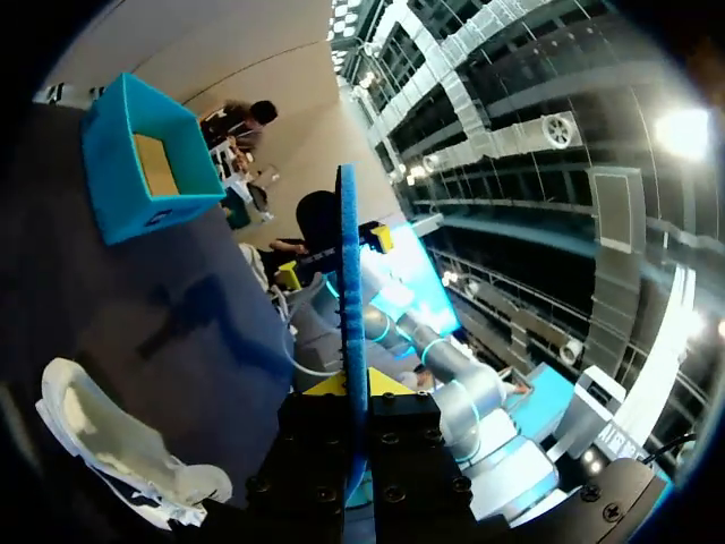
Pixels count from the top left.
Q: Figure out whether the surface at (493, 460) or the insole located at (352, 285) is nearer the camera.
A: insole located at (352, 285)
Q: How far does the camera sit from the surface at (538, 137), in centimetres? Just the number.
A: 218.1
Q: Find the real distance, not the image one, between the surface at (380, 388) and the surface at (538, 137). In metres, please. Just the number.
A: 3.781
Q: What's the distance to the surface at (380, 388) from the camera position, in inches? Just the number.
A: 3.6
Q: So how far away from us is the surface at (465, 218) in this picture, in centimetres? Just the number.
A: 537.0
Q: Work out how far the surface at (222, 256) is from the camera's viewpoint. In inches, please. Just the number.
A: 27.5
